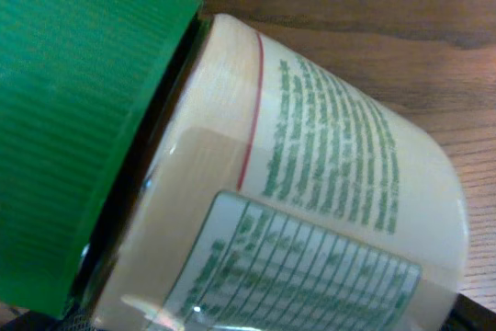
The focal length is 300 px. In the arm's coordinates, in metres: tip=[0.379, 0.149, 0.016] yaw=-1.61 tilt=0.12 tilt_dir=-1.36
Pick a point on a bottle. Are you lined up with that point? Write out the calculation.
Bottle: at (200, 193)
Where the gripper would land: (240, 225)
Error right in the picture ≈ -0.011 m
Error up in the picture ≈ 0.046 m
Picture right, in the arm's axes = (cos(yaw), sin(yaw)) = (cos(-1.61), sin(-1.61)) = (-0.039, -0.999)
Picture up, in the arm's axes = (-sin(yaw), cos(yaw)) = (0.999, -0.039)
Move = error right × picture right + error up × picture up = -0.011 × (-0.039, -0.999) + 0.046 × (0.999, -0.039) = (0.046, 0.009) m
Target = tip + move = (0.379, 0.149) + (0.046, 0.009) = (0.425, 0.158) m
Length of the move = √(0.046² + 0.009²) = 0.047 m
Lined up (within 0.02 m)? 0.047 ≥ 0.02, so no
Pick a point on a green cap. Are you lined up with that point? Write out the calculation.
Green cap: at (88, 86)
Where the gripper would land: (240, 225)
Error right in the picture ≈ -0.028 m
Error up in the picture ≈ 0.062 m
Picture right, in the arm's axes = (cos(yaw), sin(yaw)) = (cos(-1.61), sin(-1.61)) = (-0.039, -0.999)
Picture up, in the arm's axes = (-sin(yaw), cos(yaw)) = (0.999, -0.039)
Move = error right × picture right + error up × picture up = -0.028 × (-0.039, -0.999) + 0.062 × (0.999, -0.039) = (0.063, 0.026) m
Target = tip + move = (0.379, 0.149) + (0.063, 0.026) = (0.442, 0.175) m
Length of the move = √(0.063² + 0.026²) = 0.068 m
Lined up (within 0.02 m)? 0.068 ≥ 0.02, so no
